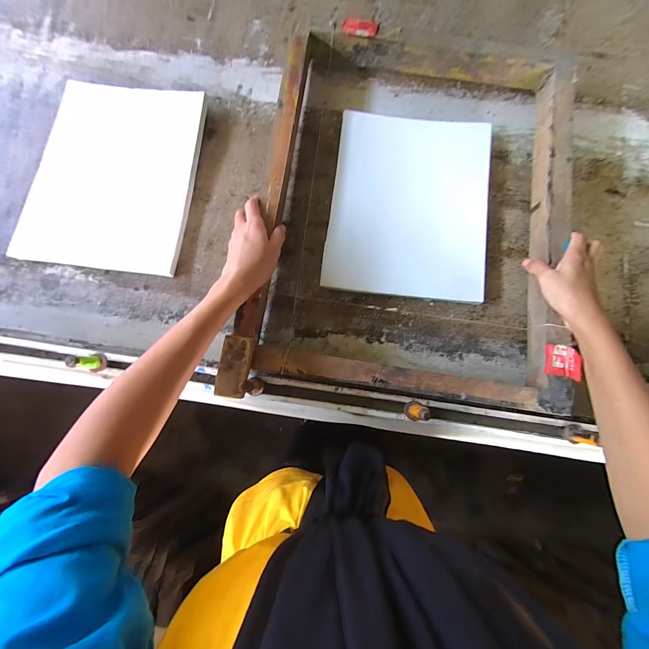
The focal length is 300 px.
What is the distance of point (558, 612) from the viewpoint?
2.235ft

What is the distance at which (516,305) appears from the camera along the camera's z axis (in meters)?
0.422

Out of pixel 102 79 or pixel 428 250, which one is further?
pixel 102 79

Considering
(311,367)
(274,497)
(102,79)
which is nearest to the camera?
(311,367)

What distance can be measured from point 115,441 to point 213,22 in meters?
0.626

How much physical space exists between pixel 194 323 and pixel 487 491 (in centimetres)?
127.2

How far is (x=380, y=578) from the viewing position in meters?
0.208

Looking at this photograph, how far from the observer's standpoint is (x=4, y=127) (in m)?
0.450

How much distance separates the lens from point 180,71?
47.6 centimetres

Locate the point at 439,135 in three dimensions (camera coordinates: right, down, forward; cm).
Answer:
(17.2, -28.2, 45.4)

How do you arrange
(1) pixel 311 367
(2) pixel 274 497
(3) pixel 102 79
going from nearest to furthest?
1. (1) pixel 311 367
2. (2) pixel 274 497
3. (3) pixel 102 79

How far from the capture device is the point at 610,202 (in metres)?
0.451

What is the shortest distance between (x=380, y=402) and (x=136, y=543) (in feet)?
2.334

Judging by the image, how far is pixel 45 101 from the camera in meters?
0.459

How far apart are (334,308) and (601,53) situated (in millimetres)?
604

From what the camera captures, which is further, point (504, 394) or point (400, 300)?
point (400, 300)

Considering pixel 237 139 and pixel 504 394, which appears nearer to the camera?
pixel 504 394

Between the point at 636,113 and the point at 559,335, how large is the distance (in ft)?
1.357

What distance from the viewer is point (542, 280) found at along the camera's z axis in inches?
14.44

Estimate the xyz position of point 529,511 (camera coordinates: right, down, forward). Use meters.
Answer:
(0.767, 0.700, 1.138)

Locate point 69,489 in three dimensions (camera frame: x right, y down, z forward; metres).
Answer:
(-0.169, 0.109, 0.202)

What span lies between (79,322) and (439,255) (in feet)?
1.618

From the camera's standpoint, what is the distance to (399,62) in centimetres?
45.5
